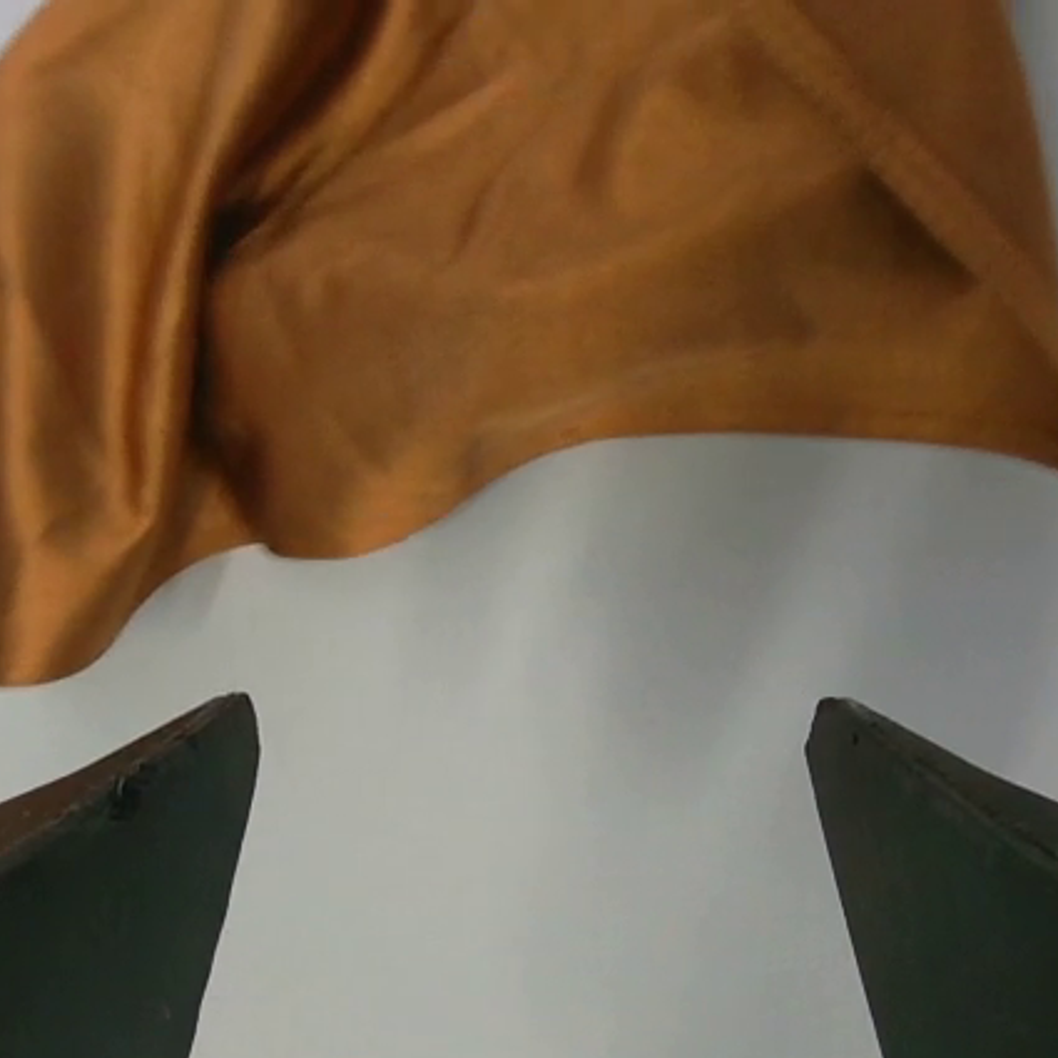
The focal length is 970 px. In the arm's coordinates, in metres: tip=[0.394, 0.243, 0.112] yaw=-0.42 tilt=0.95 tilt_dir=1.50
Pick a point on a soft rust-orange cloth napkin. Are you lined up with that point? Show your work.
Soft rust-orange cloth napkin: pixel (247, 272)
Going straight down, the gripper lands at: (716, 655)
Offset right in the picture ~ -0.106 m
Offset up in the picture ~ 0.096 m
Picture right, in the arm's axes = (cos(yaw), sin(yaw)) = (cos(-0.42), sin(-0.42)) = (0.913, -0.408)
Picture up, in the arm's axes = (-sin(yaw), cos(yaw)) = (0.408, 0.913)
Move = offset right * picture right + offset up * picture up = -0.106 * (0.913, -0.408) + 0.096 * (0.408, 0.913) = (-0.058, 0.131) m
New position = tip + move = (0.394, 0.243) + (-0.058, 0.131) = (0.336, 0.374) m
Length of the move = sqrt((-0.058)**2 + 0.131**2) = 0.143 m
Lined up (within 0.02 m)? 0.143 >= 0.02, so no
